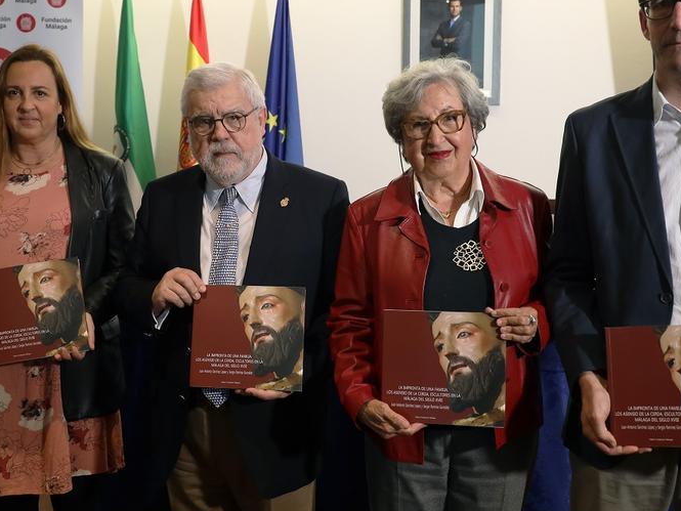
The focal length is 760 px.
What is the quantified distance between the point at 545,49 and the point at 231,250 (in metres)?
3.04

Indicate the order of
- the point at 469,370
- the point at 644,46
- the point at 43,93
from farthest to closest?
the point at 644,46 > the point at 43,93 > the point at 469,370

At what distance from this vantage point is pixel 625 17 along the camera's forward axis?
406 cm

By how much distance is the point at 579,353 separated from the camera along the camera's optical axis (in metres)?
1.42

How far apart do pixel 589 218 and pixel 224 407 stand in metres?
0.84

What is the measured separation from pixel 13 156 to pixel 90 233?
27 cm

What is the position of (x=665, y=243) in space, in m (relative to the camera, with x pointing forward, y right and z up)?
(1.37, 0.57, 0.02)

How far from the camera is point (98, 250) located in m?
1.80

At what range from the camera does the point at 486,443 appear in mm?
1530

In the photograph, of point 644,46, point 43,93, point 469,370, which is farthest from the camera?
point 644,46

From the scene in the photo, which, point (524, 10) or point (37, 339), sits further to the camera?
point (524, 10)

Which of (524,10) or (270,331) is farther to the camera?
(524,10)

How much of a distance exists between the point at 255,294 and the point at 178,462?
0.46 metres

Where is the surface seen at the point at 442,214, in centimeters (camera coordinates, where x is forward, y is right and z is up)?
(156, 21, 8)

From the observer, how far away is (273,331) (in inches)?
60.4

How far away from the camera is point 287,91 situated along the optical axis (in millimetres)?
4135

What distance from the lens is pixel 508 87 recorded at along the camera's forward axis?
4209mm

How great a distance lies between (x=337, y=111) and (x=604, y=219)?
308 centimetres

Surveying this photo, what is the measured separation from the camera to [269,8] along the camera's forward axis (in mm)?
4331

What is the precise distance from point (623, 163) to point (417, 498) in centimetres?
76

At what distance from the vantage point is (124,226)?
184 cm

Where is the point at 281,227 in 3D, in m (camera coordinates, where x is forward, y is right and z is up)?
(1.64, -0.13, 0.06)
